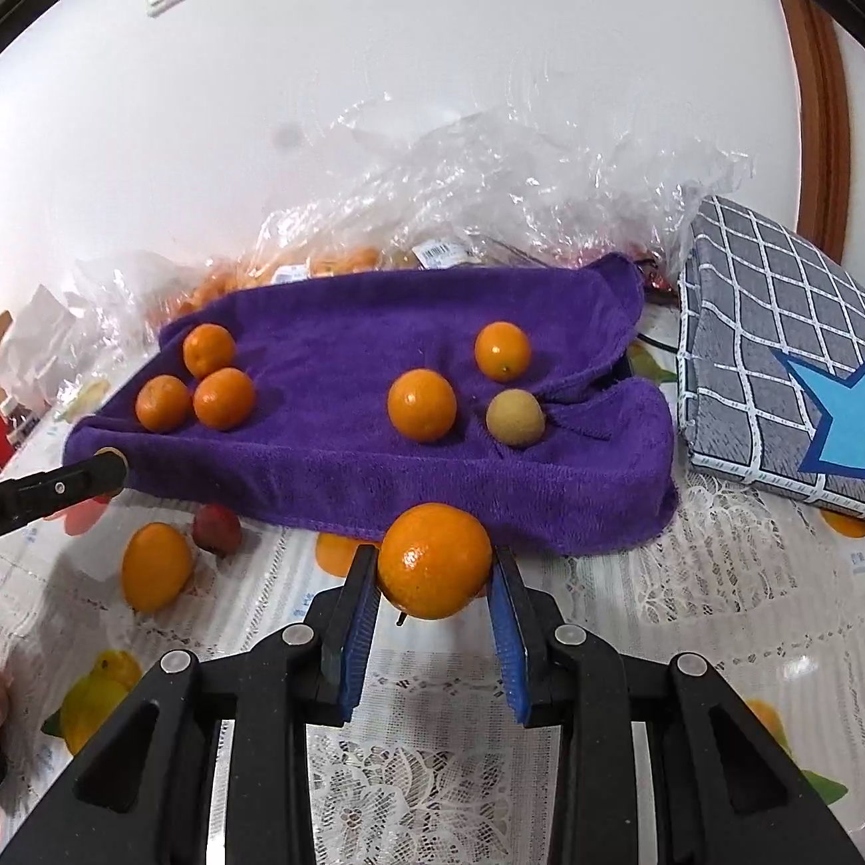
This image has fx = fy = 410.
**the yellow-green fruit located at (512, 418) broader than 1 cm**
yes

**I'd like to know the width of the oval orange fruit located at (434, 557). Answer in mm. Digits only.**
30

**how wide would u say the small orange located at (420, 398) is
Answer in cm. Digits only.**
3.2

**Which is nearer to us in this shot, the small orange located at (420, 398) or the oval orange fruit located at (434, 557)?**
oval orange fruit

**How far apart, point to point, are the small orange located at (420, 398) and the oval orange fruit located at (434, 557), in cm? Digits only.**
9.6

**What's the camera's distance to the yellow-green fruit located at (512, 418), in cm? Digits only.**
17.6

